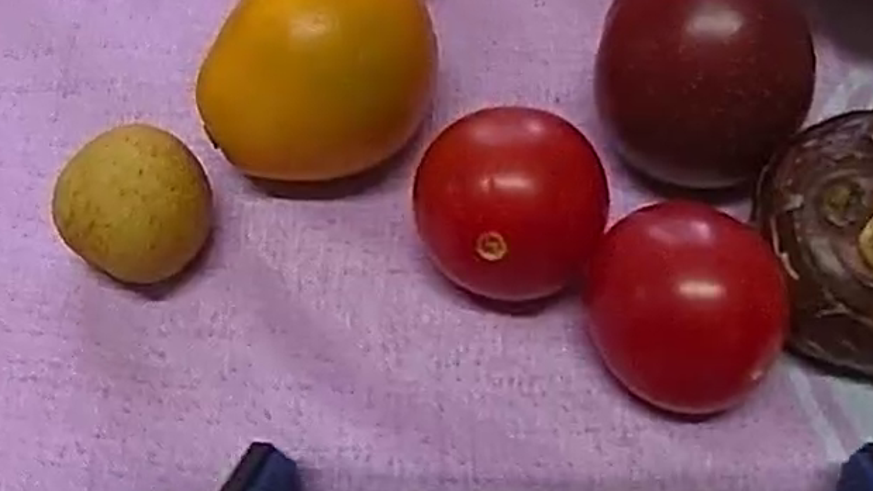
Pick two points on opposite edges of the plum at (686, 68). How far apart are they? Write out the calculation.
Actual size ≈ 3.7 cm
Endpoints: (595, 56), (814, 87)
Size in the image = √((814 - 595)² + (87 - 56)²) = 221 px
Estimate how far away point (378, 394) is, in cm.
12.8
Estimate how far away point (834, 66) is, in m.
0.170
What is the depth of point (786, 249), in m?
0.127
